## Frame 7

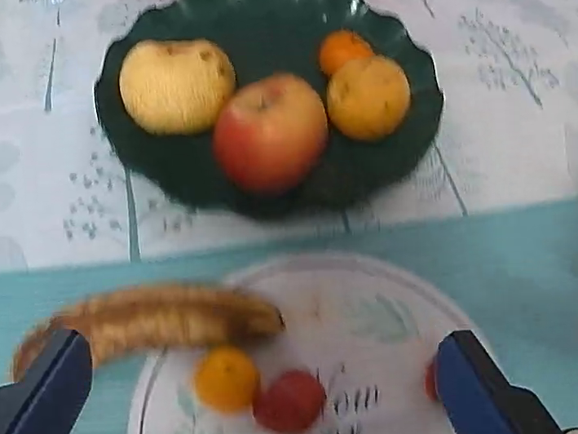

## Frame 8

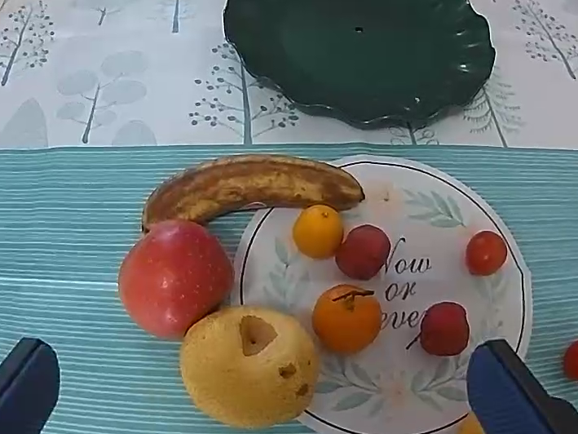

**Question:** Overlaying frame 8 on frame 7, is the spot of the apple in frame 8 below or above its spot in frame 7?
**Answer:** Below.

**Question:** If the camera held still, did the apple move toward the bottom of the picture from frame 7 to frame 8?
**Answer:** Yes.

